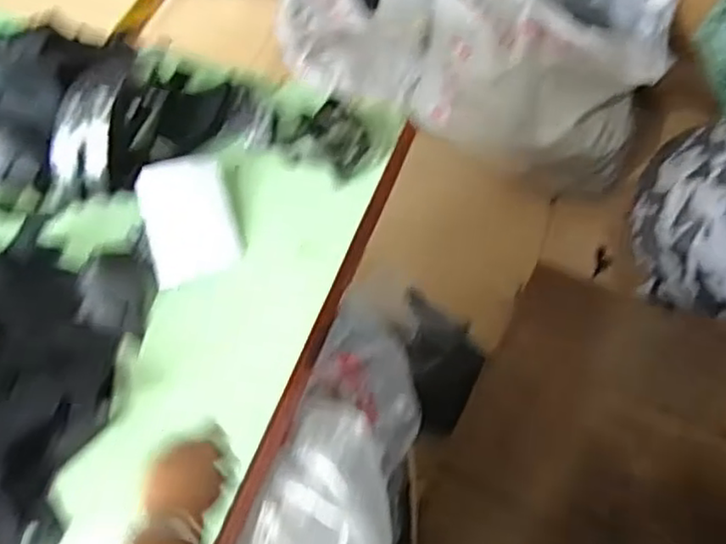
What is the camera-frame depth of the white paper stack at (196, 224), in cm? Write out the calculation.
Opposite edges: (174, 160), (206, 277)
Real size across the line of sight ≈ 16.5 cm
Apparent size = √((206 - 174)² + (277 - 160)²) = 121 px
Focal length ≈ 660 px
Distance = focal length · real size / apparent size = 660 · 16.5 / 121 = 90.0 cm
